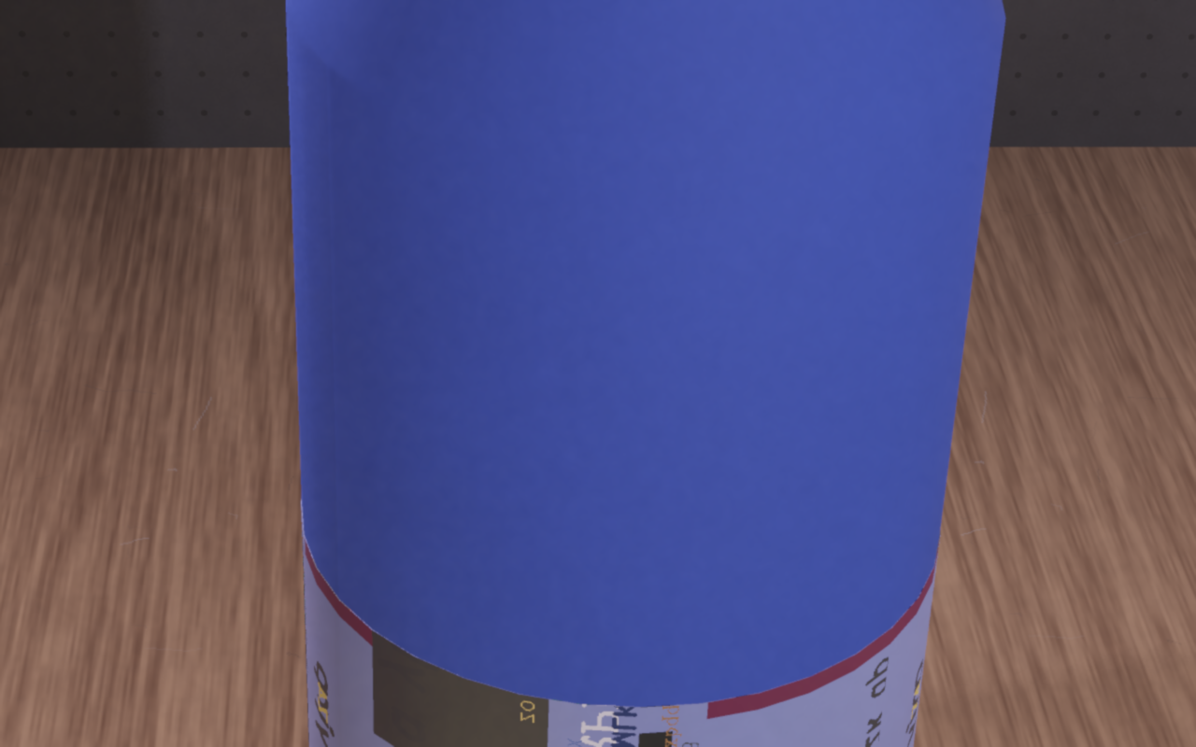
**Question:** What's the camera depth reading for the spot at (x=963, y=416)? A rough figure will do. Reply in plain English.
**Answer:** The spot at (x=963, y=416) lies at roughly 67 cm from the camera.

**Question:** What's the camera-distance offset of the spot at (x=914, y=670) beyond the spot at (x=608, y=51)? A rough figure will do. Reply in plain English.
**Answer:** The distance from the camera to the spot at (x=914, y=670) exceeds that to the spot at (x=608, y=51) by 7 cm.

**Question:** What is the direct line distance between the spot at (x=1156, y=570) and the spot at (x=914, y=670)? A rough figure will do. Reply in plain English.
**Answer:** The distance from the spot at (x=1156, y=570) to the spot at (x=914, y=670) is 27 cm.

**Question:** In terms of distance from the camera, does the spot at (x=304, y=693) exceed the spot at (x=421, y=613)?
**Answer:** yes

